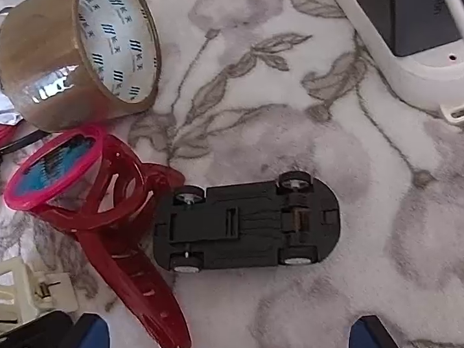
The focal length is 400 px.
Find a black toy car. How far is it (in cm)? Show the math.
Position in the image: (248, 225)
Endpoints: (153, 229), (339, 214)
Apparent size = sqrt((339 - 153)^2 + (229 - 214)^2) = 187 px
Real size: about 7.5 cm
Distance from the camera = focal length * real size / apparent size = 400 * 7.5 / 187 = 16.0 cm
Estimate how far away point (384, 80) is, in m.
0.18
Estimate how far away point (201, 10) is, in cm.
23.3
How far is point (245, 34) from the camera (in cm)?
21.3
